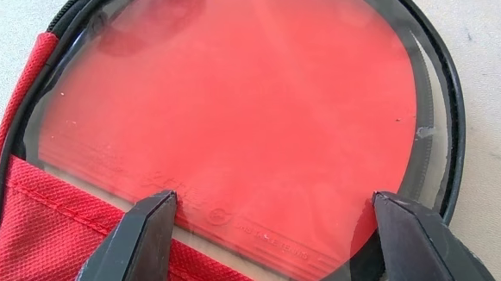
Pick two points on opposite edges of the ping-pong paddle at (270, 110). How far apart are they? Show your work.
Actual size ≈ 14.8 cm
Endpoints: (106, 33), (403, 173)
Apparent size = √((403 − 106)² + (173 − 33)²) = 328 px
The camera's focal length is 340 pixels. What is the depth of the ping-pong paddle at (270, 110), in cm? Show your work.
Distance from the camera = focal length × actual size ÷ apparent size = 340 × 14.8 ÷ 328 = 15.3 cm
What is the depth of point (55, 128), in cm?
14.3
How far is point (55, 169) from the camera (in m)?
0.14
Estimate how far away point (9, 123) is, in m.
0.14
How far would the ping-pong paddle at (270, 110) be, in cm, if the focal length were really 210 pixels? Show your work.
Distance from the camera = focal length × actual size ÷ apparent size = 210 × 14.8 ÷ 328 = 9.5 cm
